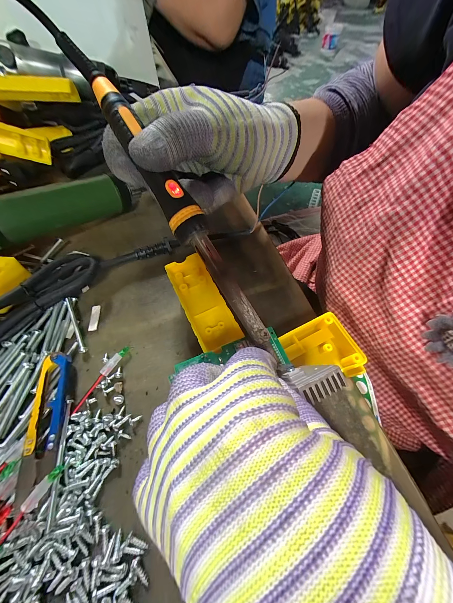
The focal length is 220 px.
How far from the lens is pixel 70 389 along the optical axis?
7.01 inches

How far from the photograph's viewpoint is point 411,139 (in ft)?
0.484

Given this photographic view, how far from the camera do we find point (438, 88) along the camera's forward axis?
138 millimetres

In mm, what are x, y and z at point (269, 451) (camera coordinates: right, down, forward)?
(17, 59, 86)

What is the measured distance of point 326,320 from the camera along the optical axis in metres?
0.178

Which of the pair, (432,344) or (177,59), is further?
(177,59)

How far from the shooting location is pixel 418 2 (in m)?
0.171

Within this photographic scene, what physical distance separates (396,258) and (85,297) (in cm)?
26.3

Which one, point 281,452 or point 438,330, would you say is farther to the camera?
point 438,330

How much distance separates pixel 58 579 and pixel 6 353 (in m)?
0.150

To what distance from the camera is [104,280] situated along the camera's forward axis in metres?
0.223

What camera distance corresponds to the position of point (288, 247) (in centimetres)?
40.4

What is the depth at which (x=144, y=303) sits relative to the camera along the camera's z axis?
0.213 metres

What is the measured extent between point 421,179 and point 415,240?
36mm

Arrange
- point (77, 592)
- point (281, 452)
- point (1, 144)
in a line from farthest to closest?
point (1, 144) → point (77, 592) → point (281, 452)

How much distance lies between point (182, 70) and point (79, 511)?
0.946m

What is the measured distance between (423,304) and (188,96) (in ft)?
0.708

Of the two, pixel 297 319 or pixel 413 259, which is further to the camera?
pixel 297 319

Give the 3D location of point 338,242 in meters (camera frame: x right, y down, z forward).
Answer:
(0.094, -0.049, 0.187)

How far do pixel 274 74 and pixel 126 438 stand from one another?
2.963 m

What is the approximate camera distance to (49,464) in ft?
0.478

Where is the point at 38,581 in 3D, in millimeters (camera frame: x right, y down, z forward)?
(-104, 156, 123)

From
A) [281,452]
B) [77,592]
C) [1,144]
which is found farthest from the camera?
[1,144]
